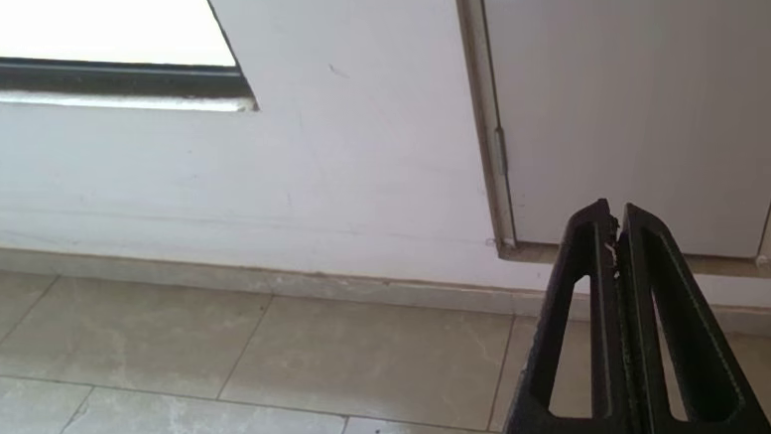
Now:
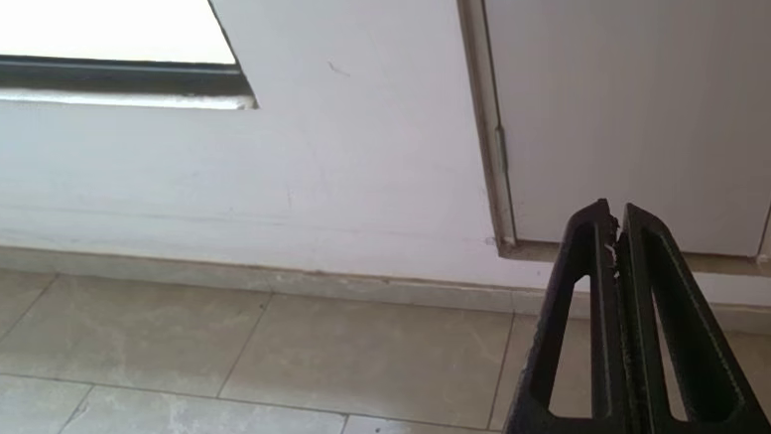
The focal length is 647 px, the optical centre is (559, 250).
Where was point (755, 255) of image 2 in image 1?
[754, 256]
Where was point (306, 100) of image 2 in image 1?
[306, 102]
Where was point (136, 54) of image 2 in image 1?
[136, 56]
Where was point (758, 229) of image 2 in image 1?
[757, 230]
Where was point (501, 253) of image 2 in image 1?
[501, 255]
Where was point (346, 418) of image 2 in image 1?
[346, 420]
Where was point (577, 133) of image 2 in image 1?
[576, 135]
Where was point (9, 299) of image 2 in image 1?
[9, 301]
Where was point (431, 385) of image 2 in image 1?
[431, 387]
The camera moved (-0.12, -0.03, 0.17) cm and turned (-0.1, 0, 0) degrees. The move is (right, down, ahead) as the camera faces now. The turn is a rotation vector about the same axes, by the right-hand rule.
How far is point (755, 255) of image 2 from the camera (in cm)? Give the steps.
Same point in image 1: (754, 256)
Lens distortion: small
Corrected for the turn = (754, 256) rotated by (0.1, 0, 0) degrees = (754, 255)
Disparity in x = 754 − 755 = -1 px, too small to triangulate
Depth by eye ≈ 131.8 cm
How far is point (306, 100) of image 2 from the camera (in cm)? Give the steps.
Same point in image 1: (306, 102)
Lens distortion: small
Corrected for the turn = (306, 102) rotated by (0.1, 0, 0) degrees = (306, 101)
Disparity in y = 101 − 100 = 1 px, too small to triangulate
Depth by eye ≈ 113.4 cm
